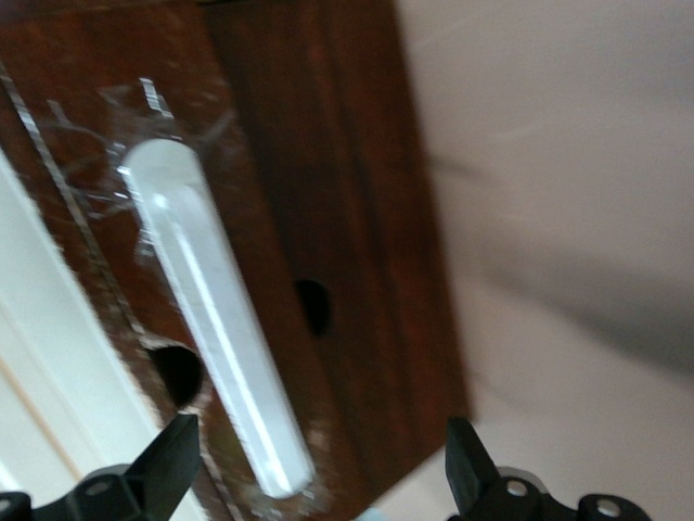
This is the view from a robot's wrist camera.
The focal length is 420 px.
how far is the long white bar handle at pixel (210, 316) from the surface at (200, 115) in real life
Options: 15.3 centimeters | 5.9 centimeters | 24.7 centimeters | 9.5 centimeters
9.5 centimeters
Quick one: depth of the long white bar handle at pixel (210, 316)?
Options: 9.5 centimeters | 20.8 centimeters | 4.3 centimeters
20.8 centimeters
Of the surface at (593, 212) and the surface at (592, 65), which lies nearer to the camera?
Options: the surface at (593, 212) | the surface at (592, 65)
the surface at (592, 65)
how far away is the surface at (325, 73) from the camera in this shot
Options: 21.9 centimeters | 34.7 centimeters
21.9 centimeters
